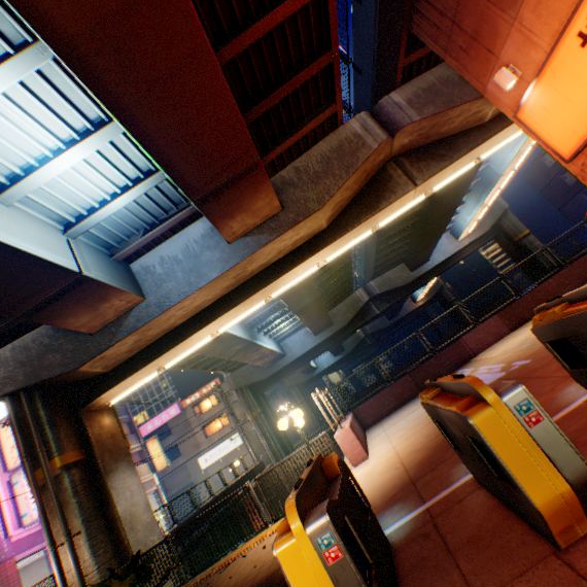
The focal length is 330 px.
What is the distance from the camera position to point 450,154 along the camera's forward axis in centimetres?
1184

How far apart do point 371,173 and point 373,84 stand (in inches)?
142

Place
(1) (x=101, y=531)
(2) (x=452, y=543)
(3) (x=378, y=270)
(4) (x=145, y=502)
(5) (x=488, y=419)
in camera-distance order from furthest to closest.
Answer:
1. (3) (x=378, y=270)
2. (4) (x=145, y=502)
3. (1) (x=101, y=531)
4. (2) (x=452, y=543)
5. (5) (x=488, y=419)

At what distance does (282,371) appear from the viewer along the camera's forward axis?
3291cm

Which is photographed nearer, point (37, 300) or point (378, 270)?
point (37, 300)

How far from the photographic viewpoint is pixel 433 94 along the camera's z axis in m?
11.0

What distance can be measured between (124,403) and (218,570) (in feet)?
108

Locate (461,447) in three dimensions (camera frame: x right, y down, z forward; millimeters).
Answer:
(1753, 1600, 3355)

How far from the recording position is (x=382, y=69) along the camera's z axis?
11376 millimetres

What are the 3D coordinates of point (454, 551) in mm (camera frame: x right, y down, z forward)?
(1469, 2345, 2934)

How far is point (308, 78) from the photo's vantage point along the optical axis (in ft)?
29.9

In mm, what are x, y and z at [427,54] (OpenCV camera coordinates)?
(4446, -7885, 10735)

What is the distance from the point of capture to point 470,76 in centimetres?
821

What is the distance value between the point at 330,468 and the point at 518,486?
213cm

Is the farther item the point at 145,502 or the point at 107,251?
the point at 145,502

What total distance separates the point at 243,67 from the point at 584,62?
23.0 feet

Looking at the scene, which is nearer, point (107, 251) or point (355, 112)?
point (107, 251)

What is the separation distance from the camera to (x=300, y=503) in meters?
2.66

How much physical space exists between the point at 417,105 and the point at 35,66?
1034 cm

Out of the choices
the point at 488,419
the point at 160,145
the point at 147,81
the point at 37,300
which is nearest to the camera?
the point at 488,419

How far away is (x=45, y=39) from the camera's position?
4634mm

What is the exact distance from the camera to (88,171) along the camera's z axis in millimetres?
8228

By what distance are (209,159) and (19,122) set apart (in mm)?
3602
